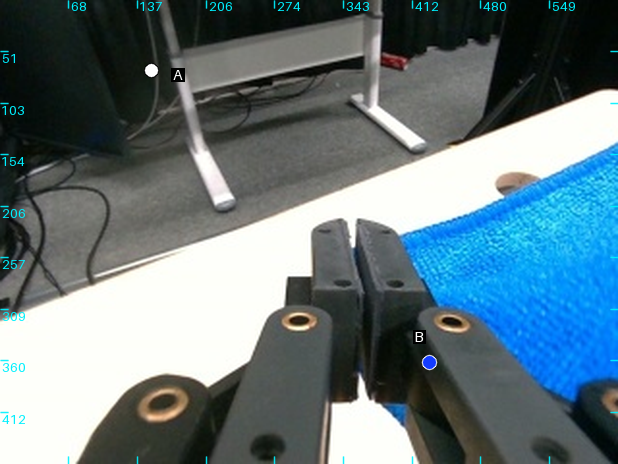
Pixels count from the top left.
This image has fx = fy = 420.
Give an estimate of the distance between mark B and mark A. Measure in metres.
1.86 m
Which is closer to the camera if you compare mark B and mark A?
Mark B
